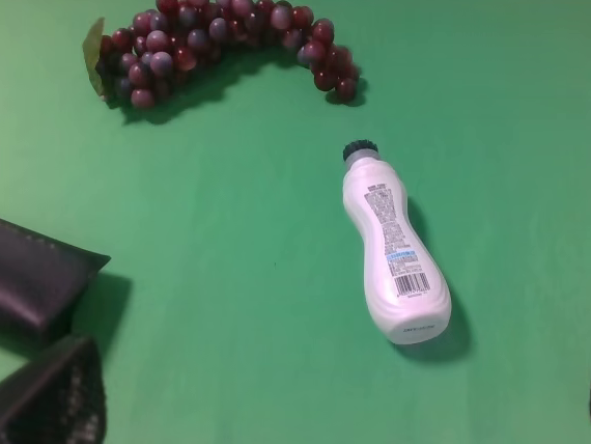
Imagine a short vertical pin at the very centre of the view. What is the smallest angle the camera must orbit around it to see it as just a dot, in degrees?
38 deg
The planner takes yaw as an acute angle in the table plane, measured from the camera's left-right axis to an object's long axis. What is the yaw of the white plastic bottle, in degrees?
77 deg
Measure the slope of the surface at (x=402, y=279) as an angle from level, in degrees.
4 deg
